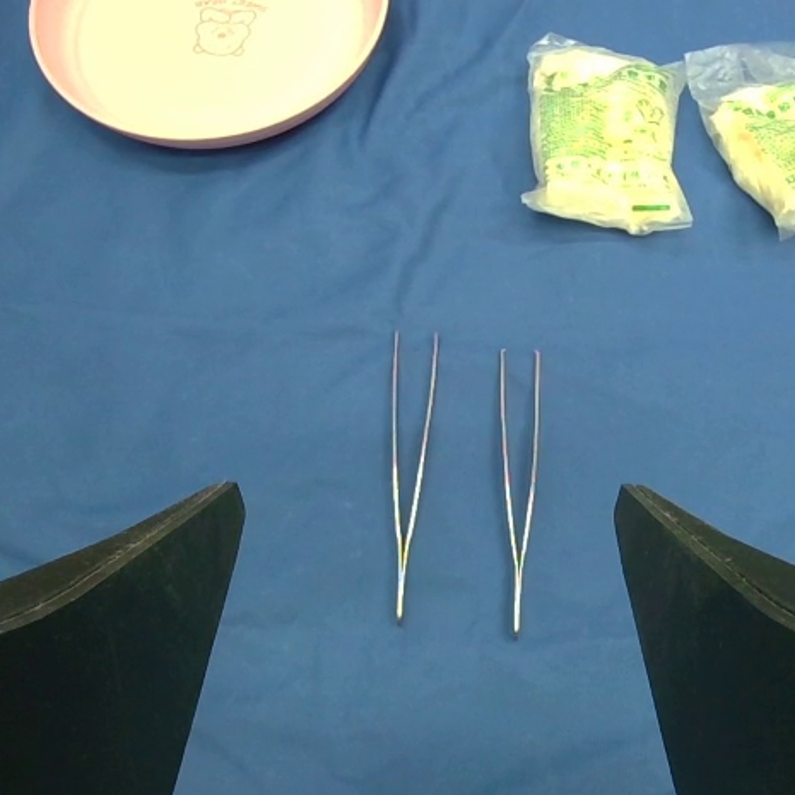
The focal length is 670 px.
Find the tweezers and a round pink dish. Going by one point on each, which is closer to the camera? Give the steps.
Tweezers: at (395, 491), depth ≈ 30.7 cm
Round pink dish: at (171, 72), depth ≈ 39.2 cm
Comparison: 30.7 < 39.2
Closer: tweezers
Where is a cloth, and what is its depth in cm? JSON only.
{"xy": [141, 323], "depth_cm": 33.6}
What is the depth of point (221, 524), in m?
0.138
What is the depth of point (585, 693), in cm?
28.0
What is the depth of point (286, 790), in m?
0.269
